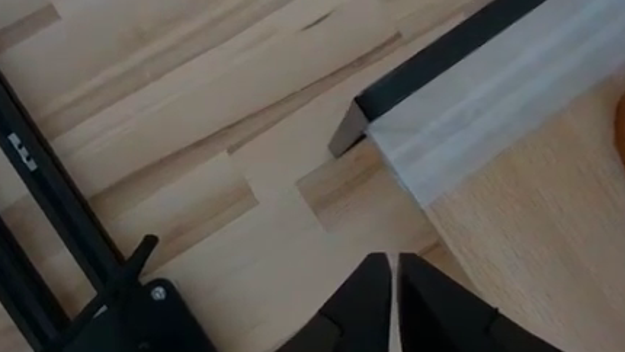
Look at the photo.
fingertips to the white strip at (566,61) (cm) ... 15.7
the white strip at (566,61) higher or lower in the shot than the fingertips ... higher
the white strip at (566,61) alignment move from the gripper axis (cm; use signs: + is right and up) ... [8.7, 4.0]
